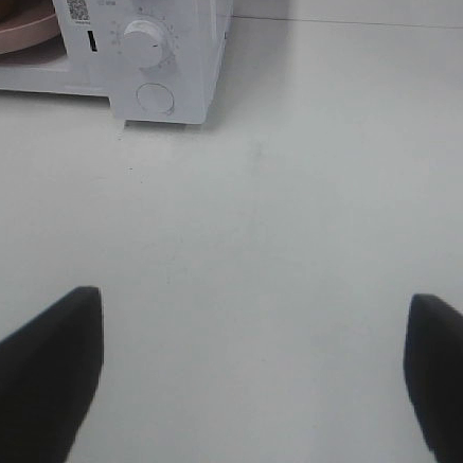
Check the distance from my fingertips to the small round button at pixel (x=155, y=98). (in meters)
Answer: 0.404
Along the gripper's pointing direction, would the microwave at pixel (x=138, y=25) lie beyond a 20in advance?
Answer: No
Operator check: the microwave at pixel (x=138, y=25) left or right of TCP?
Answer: left
